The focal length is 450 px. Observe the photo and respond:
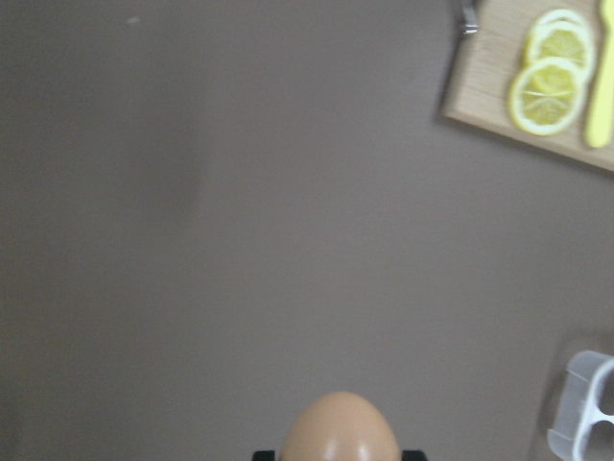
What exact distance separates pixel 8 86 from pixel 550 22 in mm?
392

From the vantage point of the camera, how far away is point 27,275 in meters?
0.295

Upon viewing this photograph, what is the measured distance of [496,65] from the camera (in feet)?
1.116

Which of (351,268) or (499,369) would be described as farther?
(499,369)

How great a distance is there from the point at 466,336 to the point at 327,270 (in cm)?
13.2

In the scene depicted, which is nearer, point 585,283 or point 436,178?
point 436,178

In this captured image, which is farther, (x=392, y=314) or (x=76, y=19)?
(x=392, y=314)

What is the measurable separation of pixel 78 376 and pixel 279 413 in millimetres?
145

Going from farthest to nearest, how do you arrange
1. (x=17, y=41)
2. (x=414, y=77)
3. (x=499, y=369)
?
(x=499, y=369)
(x=414, y=77)
(x=17, y=41)

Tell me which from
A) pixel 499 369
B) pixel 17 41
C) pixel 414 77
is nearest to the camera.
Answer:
pixel 17 41

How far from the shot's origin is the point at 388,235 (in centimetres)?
34.8

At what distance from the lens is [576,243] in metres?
0.384

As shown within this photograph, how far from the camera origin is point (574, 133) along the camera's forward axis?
355 millimetres

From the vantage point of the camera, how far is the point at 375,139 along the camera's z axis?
1.121 feet

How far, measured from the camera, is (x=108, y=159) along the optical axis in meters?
0.304

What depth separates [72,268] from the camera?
30.2cm

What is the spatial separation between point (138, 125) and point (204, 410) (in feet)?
0.683

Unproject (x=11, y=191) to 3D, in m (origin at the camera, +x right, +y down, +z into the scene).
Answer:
(-0.194, -0.027, 0.292)

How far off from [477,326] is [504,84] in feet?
0.633

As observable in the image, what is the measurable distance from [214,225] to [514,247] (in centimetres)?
24.6

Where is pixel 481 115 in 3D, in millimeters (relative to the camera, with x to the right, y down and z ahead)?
(133, -90, 341)

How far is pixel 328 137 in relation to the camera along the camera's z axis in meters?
0.334

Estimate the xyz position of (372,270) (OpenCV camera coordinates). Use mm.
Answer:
(51, 29, 347)
